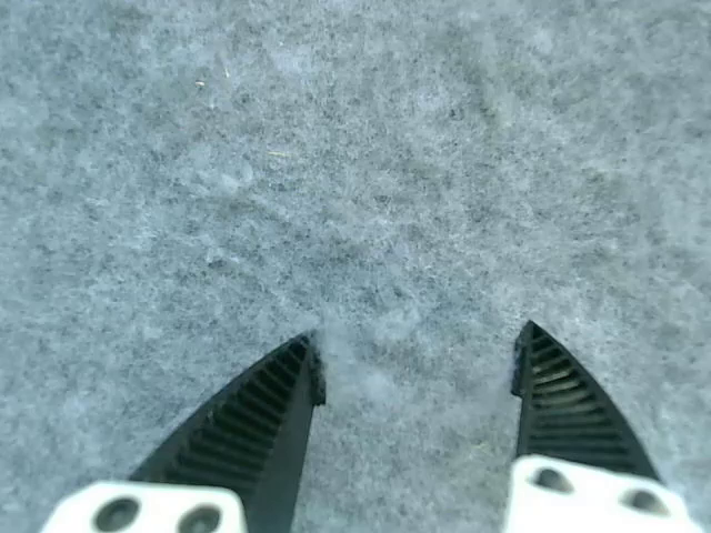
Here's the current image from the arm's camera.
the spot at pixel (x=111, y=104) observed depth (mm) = 135
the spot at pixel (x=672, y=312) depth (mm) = 131
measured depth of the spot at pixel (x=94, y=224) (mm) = 133
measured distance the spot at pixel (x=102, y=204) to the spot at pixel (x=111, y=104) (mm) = 27
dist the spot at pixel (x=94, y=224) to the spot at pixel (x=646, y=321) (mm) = 147
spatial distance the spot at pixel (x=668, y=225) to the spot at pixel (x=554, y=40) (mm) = 58
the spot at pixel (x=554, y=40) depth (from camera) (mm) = 135
